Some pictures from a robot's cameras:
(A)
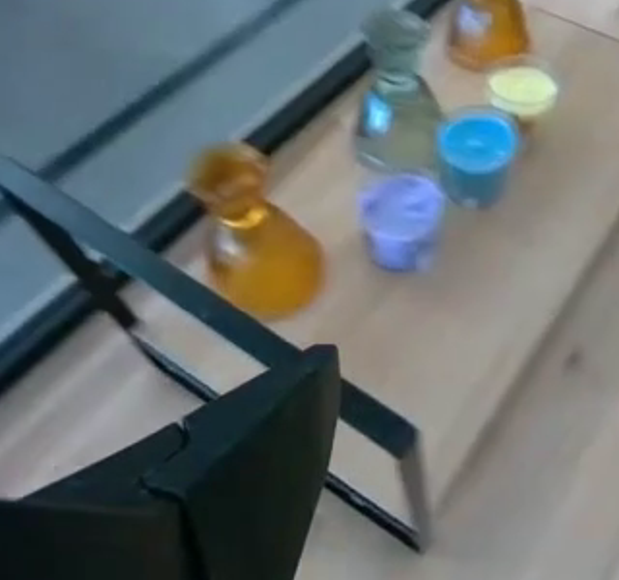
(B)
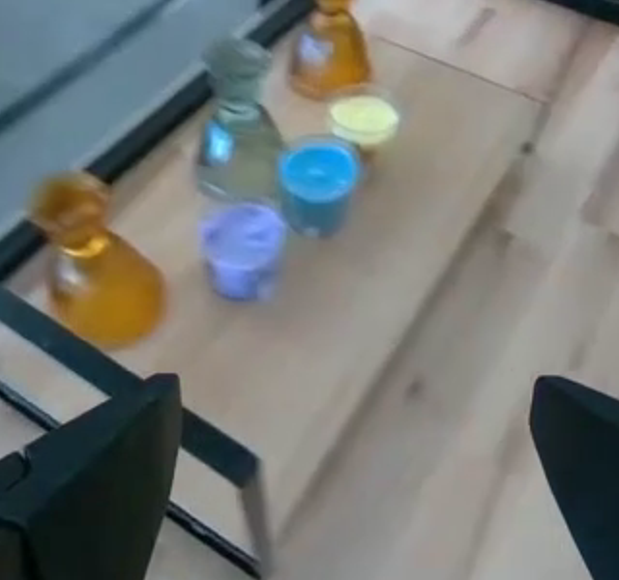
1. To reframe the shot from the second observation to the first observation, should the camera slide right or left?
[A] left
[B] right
A
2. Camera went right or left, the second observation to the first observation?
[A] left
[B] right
A
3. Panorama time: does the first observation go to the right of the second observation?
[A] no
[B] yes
A
